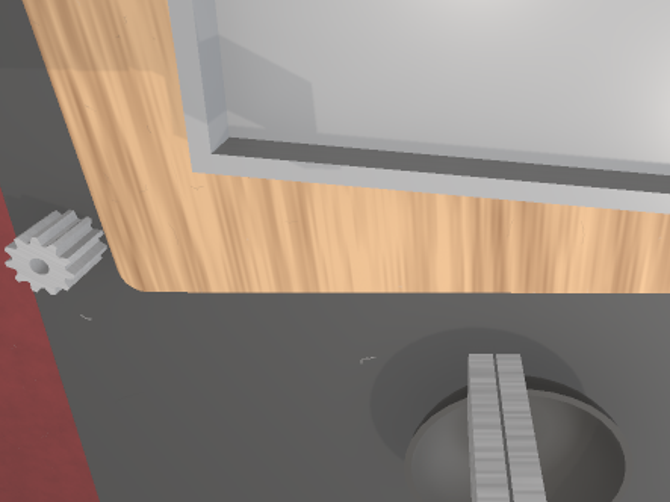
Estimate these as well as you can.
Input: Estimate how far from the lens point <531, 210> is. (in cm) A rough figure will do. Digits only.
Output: 20
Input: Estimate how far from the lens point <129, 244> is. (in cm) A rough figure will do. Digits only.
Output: 24
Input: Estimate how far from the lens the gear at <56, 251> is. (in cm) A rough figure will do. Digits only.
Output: 22
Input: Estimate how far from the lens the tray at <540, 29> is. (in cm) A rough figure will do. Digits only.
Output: 16
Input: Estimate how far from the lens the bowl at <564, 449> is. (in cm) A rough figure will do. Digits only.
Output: 25
